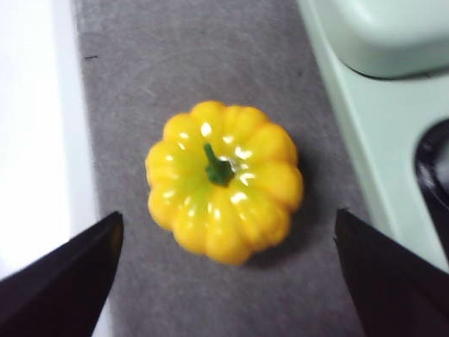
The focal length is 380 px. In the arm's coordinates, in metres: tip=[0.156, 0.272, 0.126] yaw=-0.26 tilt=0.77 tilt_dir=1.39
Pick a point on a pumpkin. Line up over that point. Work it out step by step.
Pumpkin: pixel (224, 179)
Where the gripper would land: (239, 244)
Gap right in the picture ≈ -0.006 m
Gap up in the picture ≈ 0.028 m
Picture right, in the arm's axes = (cos(yaw), sin(yaw)) = (cos(-0.26), sin(-0.26)) = (0.966, -0.257)
Picture up, in the arm's axes = (-sin(yaw), cos(yaw)) = (0.257, 0.966)
Move = gap right × picture right + gap up × picture up = -0.006 × (0.966, -0.257) + 0.028 × (0.257, 0.966) = (0.001, 0.029) m
New position = tip + move = (0.156, 0.272) + (0.001, 0.029) = (0.157, 0.301) m
Distance to move = √(0.001² + 0.029²) = 0.029 m
Lined up before moving (within 0.02 m)? 0.029 ≥ 0.02, so no
